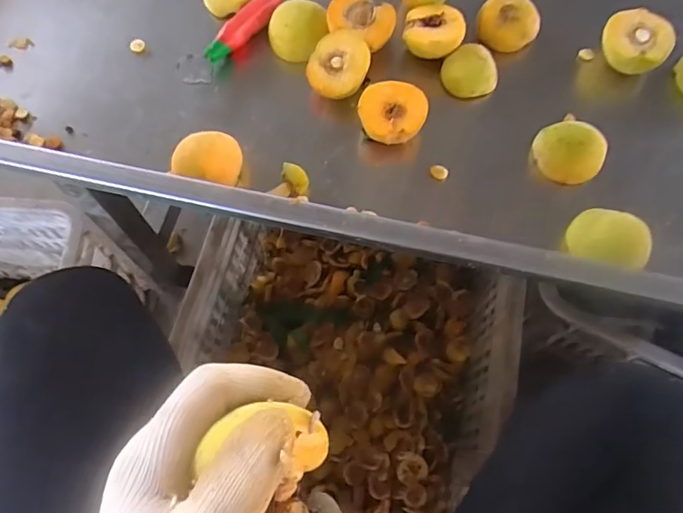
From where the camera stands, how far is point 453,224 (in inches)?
17.84

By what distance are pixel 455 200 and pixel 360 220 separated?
0.362 ft

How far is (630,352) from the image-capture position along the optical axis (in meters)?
0.571

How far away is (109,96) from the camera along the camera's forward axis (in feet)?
1.701

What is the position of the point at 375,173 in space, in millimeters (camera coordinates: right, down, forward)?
(32, -78, 478)

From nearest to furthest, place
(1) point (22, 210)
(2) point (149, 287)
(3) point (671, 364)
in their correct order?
(3) point (671, 364) → (1) point (22, 210) → (2) point (149, 287)

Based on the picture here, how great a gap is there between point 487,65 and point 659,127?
17.6 centimetres

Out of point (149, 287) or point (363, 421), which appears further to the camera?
point (149, 287)

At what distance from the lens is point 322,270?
762 mm

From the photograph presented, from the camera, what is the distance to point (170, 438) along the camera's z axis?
8.02 inches

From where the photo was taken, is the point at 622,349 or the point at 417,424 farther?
the point at 417,424

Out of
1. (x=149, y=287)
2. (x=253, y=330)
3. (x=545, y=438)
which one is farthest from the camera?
(x=149, y=287)

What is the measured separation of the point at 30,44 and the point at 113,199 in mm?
181

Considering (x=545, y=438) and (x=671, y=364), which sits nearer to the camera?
(x=545, y=438)

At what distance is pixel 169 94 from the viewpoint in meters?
0.516

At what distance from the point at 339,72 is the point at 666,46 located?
0.301 metres

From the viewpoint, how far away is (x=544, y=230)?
0.448m

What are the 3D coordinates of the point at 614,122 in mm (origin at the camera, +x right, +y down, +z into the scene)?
(267, -131, 501)

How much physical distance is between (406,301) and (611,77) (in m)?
0.374

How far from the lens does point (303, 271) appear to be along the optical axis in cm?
76.5

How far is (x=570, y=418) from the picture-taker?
348 mm

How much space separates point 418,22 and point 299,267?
389mm

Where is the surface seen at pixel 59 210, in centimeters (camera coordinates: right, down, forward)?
(-33.8, -5.5, 61.3)
